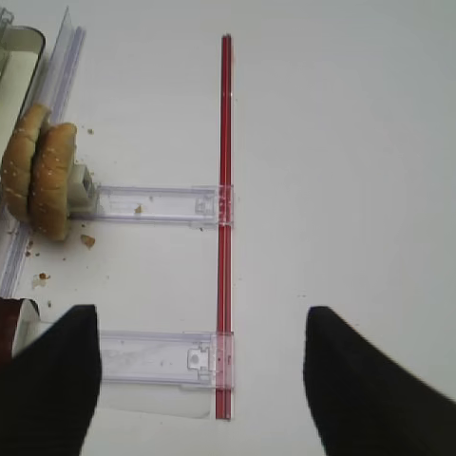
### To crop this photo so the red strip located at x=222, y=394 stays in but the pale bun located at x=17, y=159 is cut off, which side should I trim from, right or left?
left

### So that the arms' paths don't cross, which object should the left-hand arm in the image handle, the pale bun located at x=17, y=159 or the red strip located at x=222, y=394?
the pale bun

